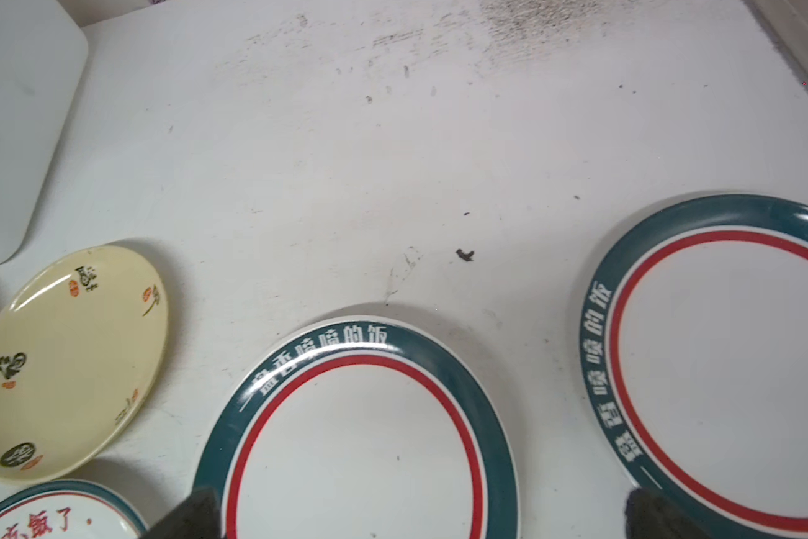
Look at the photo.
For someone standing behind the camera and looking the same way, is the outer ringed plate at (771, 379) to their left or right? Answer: Right
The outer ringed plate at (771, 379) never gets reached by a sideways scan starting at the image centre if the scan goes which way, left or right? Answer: Left
